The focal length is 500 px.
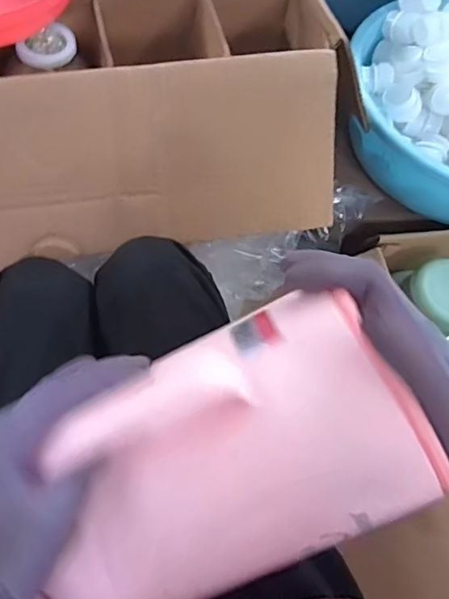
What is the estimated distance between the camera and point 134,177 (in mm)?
469

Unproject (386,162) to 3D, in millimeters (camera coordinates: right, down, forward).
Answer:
(200, -177, 644)

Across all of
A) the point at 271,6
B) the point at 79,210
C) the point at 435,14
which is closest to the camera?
the point at 79,210

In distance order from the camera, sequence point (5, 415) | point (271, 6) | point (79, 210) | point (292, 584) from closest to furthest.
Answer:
point (5, 415) → point (292, 584) → point (79, 210) → point (271, 6)

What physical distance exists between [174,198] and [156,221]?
0.03m

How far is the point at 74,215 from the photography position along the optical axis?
47.9cm

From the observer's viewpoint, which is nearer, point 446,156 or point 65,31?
point 65,31

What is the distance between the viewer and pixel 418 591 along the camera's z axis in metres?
0.55

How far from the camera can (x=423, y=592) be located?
0.55 meters

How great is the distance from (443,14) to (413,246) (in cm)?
30.1

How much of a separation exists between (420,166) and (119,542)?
52.8cm

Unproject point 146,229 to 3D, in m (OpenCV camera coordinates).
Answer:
(-0.079, -0.072, 0.492)

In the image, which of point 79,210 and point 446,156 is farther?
point 446,156

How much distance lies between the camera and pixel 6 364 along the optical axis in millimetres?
395

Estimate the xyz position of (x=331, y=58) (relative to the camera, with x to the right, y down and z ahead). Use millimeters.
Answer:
(100, -229, 460)

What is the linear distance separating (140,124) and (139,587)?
14.00 inches

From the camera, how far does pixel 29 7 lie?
0.42 m

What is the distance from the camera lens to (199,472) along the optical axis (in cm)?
26.7

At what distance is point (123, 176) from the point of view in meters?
0.47

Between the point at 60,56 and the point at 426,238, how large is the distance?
48.4cm

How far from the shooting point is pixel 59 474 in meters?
0.25

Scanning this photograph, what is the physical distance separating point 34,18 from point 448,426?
1.517ft
